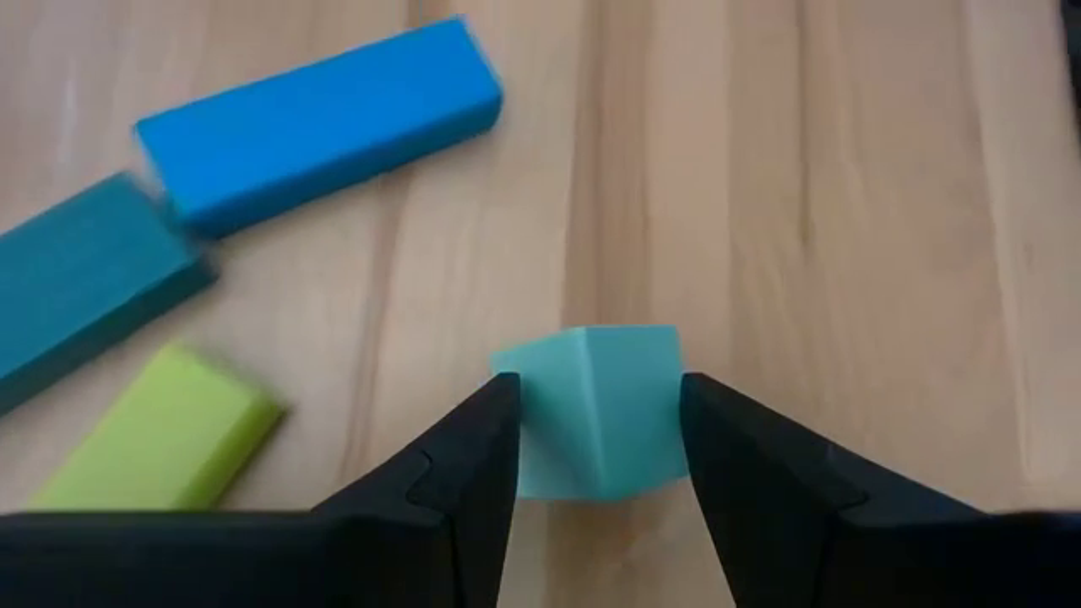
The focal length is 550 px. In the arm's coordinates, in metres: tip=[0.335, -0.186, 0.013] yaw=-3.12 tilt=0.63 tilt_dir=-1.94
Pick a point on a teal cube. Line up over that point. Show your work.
Teal cube: pixel (595, 411)
Where the gripper would land: (595, 405)
Gap right in the image ≈ -0.006 m
Gap up in the image ≈ -0.002 m
Image right, in the arm's axes = (cos(yaw), sin(yaw)) = (cos(-3.12), sin(-3.12)) = (-1.000, -0.022)
Image up, in the arm's axes = (-sin(yaw), cos(yaw)) = (0.022, -1.000)
Move = gap right × image right + gap up × image up = -0.006 × (-1.000, -0.022) + (-0.002) × (0.022, -1.000) = (0.006, 0.002) m
New position = tip + move = (0.335, -0.186) + (0.006, 0.002) = (0.341, -0.184) m
Distance to move = √(0.006² + 0.002²) = 0.006 m
Lined up before the move (within 0.02 m)? 0.006 < 0.02, so yes
